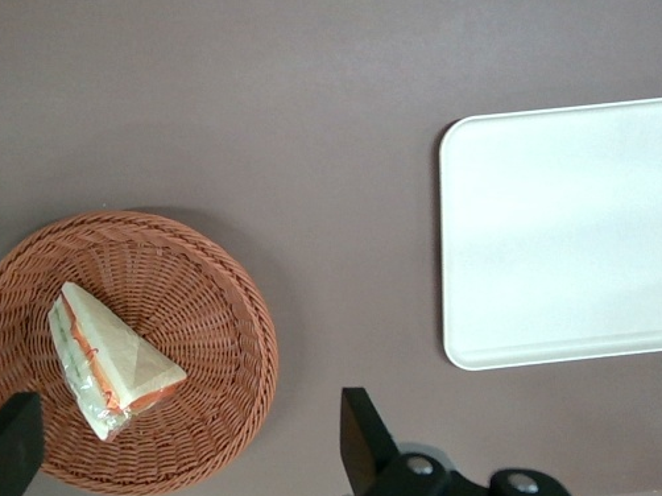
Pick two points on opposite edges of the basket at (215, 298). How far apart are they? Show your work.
Actual size ~ 29.1 cm
Edge pixels: (18, 244), (232, 458)
Size in the image = sqrt((232 - 18)**2 + (458 - 244)**2) = 303 px
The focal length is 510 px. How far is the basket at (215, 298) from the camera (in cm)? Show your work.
Distance from the camera = focal length * actual size / size in the image = 510 * 29.1 / 303 = 49.0 cm
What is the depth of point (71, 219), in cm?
45.6
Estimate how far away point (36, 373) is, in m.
0.531
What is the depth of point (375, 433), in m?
0.120
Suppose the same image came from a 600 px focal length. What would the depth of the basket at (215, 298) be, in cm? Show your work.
Distance from the camera = focal length * actual size / size in the image = 600 * 29.1 / 303 = 57.6 cm
